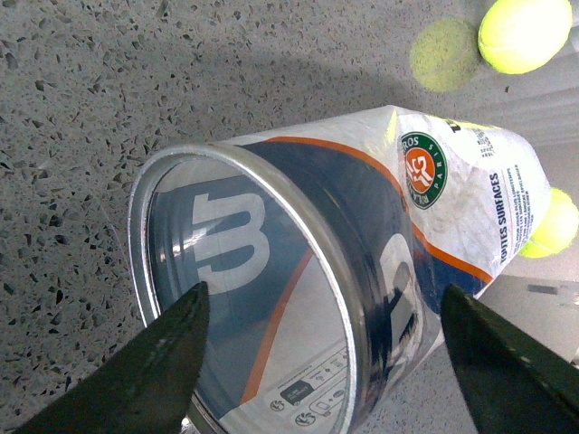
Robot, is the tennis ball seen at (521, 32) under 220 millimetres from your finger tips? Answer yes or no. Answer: No
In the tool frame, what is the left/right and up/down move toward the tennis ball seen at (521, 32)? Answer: 180 millimetres right; 58 millimetres up
